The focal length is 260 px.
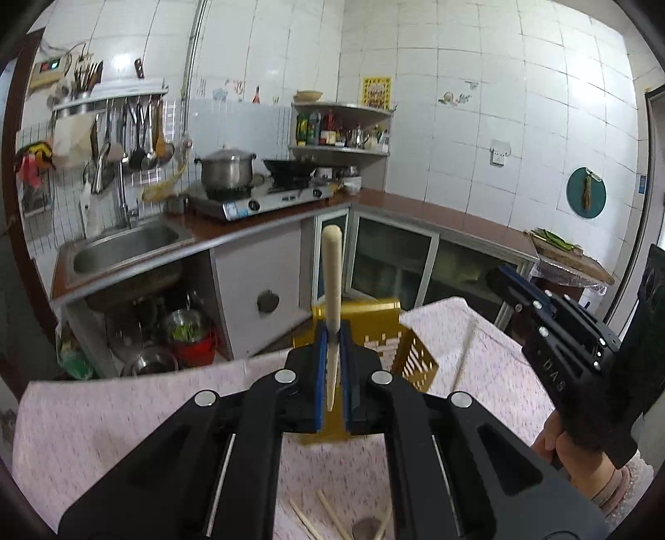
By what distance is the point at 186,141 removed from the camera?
3.355 ft

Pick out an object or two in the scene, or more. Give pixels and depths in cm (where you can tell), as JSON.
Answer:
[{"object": "pink flowered cloth", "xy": [124, 411]}, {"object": "pale wooden chopstick", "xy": [332, 287]}, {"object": "yellow slotted utensil basket", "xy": [415, 359], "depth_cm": 29.4}, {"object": "spoon", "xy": [365, 530]}]

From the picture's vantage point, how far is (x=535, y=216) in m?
1.307

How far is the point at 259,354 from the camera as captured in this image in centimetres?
129.7

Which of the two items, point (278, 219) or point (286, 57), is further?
point (286, 57)

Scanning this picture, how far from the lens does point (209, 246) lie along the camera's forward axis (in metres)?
0.821

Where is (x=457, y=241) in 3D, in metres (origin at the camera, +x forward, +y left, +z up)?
(1.187, -0.631, 0.115)

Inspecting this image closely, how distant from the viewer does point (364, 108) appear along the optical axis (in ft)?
5.050

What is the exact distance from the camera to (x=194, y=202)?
1050 millimetres

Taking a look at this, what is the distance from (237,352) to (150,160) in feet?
3.301

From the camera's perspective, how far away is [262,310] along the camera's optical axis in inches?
49.37

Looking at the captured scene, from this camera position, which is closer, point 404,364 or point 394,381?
point 394,381

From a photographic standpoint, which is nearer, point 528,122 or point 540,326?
point 540,326

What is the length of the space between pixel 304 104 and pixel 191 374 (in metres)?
1.750

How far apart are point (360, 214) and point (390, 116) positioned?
0.903 meters

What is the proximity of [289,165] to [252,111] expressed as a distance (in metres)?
0.510

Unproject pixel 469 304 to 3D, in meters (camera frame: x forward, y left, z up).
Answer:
(1.299, -0.778, -0.224)

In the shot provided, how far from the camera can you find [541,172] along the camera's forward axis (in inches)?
46.55
